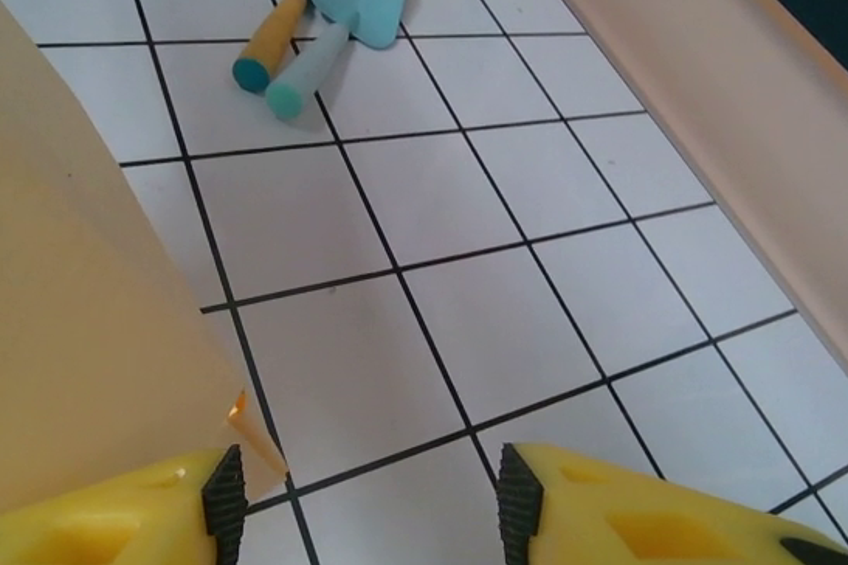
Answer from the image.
Please state the horizontal and vertical adjustment that aligns the gripper's axis with the wooden handle @ [258, 62].
2.7 inches left, 0.3 inches up
How far away along the pointing direction is the wooden handle @ [258, 62] from the gripper fingertips?
13.1 inches
